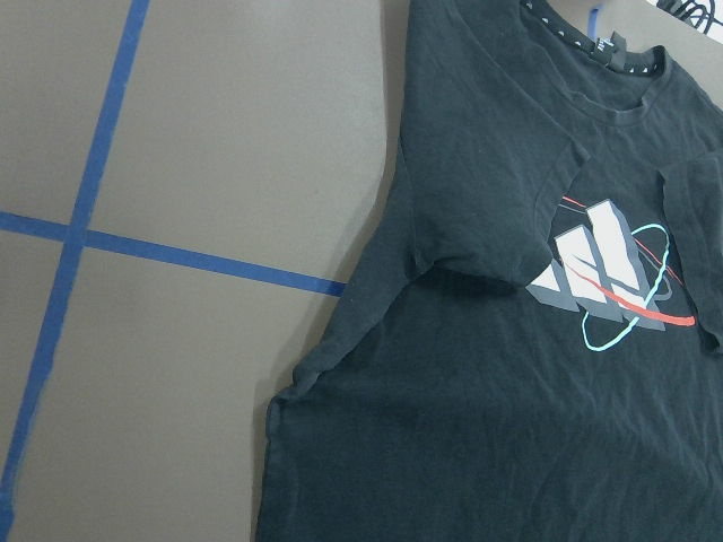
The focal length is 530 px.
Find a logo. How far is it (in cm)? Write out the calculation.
Pixel: (599, 276)
Edge pixels: (583, 204), (621, 340)
Apparent size = √((621 − 583)² + (340 − 204)²) = 141 px
Real size ≈ 12.3 cm
Depth = focal length × real size ÷ apparent size = 530 × 12.3 ÷ 141 = 46.2 cm
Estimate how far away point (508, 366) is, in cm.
39.3
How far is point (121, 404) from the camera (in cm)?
28.7
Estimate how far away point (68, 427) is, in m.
0.274
